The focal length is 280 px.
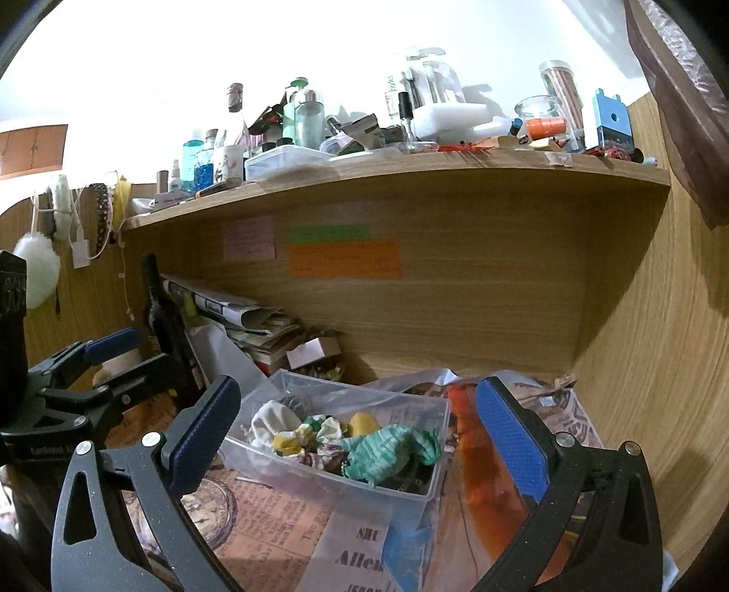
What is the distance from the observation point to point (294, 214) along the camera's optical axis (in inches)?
18.91

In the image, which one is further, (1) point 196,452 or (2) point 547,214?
(2) point 547,214

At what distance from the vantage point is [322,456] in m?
0.269

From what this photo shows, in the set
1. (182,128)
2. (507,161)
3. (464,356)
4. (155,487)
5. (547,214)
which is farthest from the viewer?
(182,128)

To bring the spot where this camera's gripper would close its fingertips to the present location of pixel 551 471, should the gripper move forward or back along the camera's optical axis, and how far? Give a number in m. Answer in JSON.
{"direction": "back", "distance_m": 0.075}

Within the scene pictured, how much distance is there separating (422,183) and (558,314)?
305mm

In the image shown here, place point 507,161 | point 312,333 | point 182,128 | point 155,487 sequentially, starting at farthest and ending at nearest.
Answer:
point 182,128 → point 312,333 → point 507,161 → point 155,487

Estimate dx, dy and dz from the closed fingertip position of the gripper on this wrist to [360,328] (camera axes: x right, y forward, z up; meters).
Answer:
(0.004, 0.368, -0.010)

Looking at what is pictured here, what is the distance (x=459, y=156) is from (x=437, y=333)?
1.044 feet

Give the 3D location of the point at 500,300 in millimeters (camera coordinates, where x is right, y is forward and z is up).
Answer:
(222, 398, 2)

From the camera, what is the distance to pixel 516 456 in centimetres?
7.1

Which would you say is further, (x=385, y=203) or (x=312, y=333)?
(x=312, y=333)

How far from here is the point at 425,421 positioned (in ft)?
1.269

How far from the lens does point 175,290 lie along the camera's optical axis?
1.486 ft

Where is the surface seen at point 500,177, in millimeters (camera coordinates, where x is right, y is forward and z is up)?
(131, 216, 115)

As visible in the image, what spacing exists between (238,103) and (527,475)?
1.460ft

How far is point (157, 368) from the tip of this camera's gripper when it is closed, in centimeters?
10.5

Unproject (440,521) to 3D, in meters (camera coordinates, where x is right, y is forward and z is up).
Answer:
(0.086, 0.217, -0.227)

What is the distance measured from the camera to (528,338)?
1.296 ft

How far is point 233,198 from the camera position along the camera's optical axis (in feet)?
0.856

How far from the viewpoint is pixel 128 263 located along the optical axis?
0.398 m

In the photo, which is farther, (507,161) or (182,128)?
(182,128)

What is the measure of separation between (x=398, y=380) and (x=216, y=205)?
0.370m

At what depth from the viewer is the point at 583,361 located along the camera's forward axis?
0.327 metres

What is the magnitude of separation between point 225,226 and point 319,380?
1.274ft

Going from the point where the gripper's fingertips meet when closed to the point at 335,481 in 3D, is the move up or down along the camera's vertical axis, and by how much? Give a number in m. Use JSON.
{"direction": "down", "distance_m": 0.126}

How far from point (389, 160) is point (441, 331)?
0.313 meters
